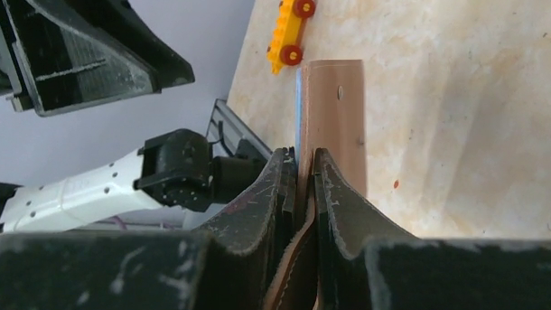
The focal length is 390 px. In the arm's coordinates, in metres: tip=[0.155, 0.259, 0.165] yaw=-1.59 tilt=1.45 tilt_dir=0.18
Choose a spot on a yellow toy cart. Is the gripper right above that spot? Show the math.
Yellow toy cart: at (290, 27)
Going straight down, the gripper lands at: (538, 202)
Error right in the picture ≈ -0.242 m
Error up in the picture ≈ 0.268 m
Picture right, in the arm's axes = (cos(yaw), sin(yaw)) = (cos(-1.59), sin(-1.59)) = (-0.019, -1.000)
Picture up, in the arm's axes = (-sin(yaw), cos(yaw)) = (1.000, -0.019)
Move = error right · picture right + error up · picture up = -0.242 · (-0.019, -1.000) + 0.268 · (1.000, -0.019) = (0.273, 0.237) m
New position = tip + move = (0.155, 0.259) + (0.273, 0.237) = (0.428, 0.496) m
Length of the move = √(0.273² + 0.237²) = 0.362 m
Lined up (within 0.02 m)? 0.362 ≥ 0.02, so no
